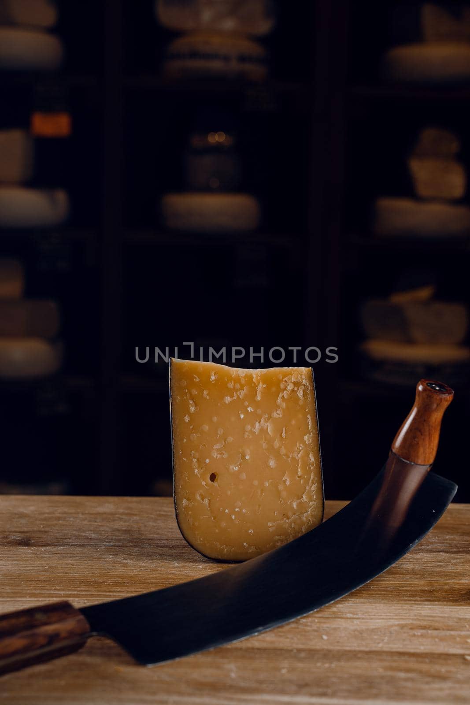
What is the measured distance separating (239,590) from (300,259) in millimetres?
1253

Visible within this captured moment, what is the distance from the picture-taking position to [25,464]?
180cm

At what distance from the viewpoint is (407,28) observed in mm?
1571

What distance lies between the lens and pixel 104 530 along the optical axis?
63cm

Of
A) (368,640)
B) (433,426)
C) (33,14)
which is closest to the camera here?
(368,640)

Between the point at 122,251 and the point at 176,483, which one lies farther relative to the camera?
the point at 122,251

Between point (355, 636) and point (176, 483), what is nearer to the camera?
point (355, 636)

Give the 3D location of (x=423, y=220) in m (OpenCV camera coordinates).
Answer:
(0.45, -0.31, 1.58)

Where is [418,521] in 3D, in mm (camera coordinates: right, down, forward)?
(155, 143, 561)

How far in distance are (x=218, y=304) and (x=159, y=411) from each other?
34 cm

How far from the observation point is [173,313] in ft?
5.90

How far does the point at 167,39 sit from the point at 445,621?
165cm

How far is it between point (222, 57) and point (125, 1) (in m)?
0.29

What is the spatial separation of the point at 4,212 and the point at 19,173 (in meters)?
0.10

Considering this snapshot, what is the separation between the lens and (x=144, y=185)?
1798 millimetres

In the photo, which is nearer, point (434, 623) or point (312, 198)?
point (434, 623)

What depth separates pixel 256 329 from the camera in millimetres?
1781

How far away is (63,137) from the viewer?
1.72 metres

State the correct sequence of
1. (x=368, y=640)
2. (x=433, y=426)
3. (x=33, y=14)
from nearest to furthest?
(x=368, y=640) < (x=433, y=426) < (x=33, y=14)

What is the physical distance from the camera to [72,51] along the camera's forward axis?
1.74 meters

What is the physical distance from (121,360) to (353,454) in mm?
670

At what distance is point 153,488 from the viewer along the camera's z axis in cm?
177

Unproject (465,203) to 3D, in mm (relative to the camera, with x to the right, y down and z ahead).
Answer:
(577, -373, 1656)
